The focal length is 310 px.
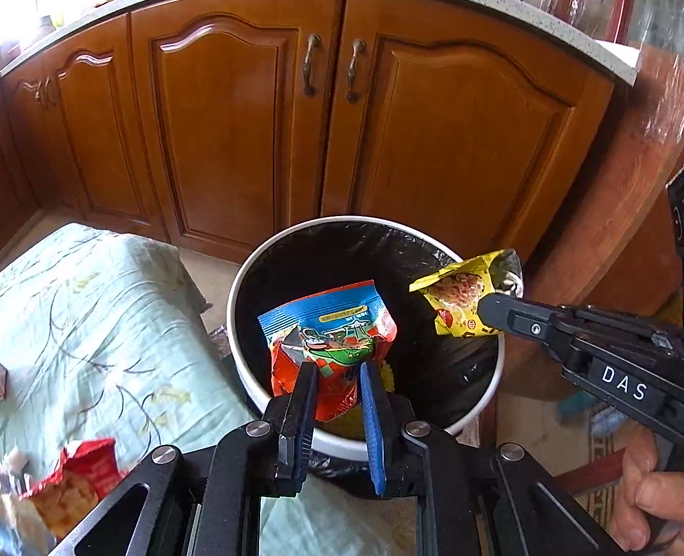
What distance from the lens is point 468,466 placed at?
0.066 metres

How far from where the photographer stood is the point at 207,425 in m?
0.167

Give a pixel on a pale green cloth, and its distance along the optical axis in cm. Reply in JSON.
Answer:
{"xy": [97, 303], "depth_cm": 21.0}

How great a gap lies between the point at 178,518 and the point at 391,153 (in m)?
0.564

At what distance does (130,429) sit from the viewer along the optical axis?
15.5 centimetres

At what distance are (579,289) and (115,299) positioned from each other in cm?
69.7

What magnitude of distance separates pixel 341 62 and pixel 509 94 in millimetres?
273

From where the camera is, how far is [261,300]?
0.243m

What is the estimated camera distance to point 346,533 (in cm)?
14.0

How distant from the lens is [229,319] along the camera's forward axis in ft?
0.625

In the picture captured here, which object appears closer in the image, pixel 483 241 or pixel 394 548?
pixel 394 548

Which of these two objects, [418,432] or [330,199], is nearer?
[418,432]

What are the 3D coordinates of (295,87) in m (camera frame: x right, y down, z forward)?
(-0.078, -0.327, 0.461)

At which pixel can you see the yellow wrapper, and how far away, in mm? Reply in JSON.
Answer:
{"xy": [463, 293], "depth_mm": 175}

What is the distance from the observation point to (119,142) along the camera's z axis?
61.5 cm

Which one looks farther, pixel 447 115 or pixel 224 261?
pixel 224 261

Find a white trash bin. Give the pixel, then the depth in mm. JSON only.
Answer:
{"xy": [249, 283], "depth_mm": 226}

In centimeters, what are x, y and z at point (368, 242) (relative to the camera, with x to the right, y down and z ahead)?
(2.5, -3.4, 29.8)

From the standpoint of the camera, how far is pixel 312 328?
150 mm

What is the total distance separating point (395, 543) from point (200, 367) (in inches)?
7.12
